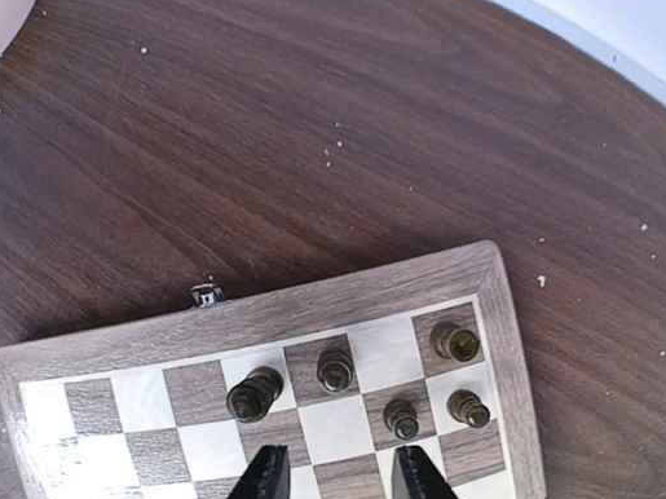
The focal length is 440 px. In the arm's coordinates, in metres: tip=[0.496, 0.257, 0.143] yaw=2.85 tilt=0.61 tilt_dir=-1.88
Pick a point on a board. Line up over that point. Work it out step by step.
Board: pixel (250, 314)
Going straight down, the gripper lands at: (338, 394)
Offset right in the picture ~ -0.041 m
Offset up in the picture ~ 0.038 m
Picture right, in the arm's axes = (cos(yaw), sin(yaw)) = (cos(2.85), sin(2.85)) = (-0.958, 0.287)
Picture up, in the arm's axes = (-sin(yaw), cos(yaw)) = (-0.287, -0.958)
Move = offset right * picture right + offset up * picture up = -0.041 * (-0.958, 0.287) + 0.038 * (-0.287, -0.958) = (0.028, -0.048) m
New position = tip + move = (0.496, 0.257) + (0.028, -0.048) = (0.524, 0.209) m
Length of the move = sqrt(0.028**2 + (-0.048)**2) = 0.056 m
Lined up already (within 0.02 m)? 0.056 >= 0.02, so no
